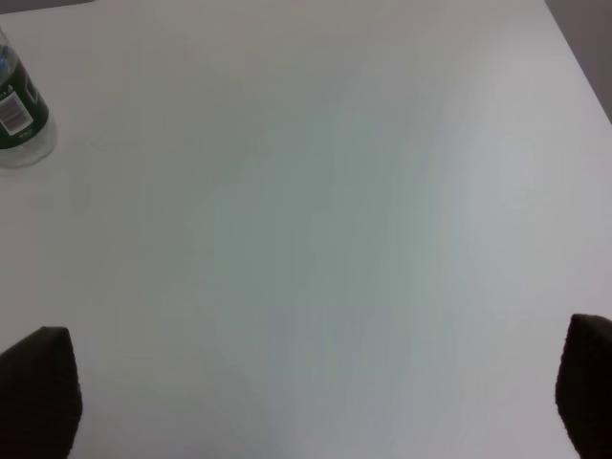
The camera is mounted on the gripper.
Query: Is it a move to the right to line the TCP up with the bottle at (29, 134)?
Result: no
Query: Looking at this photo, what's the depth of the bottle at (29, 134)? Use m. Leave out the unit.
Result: 0.464
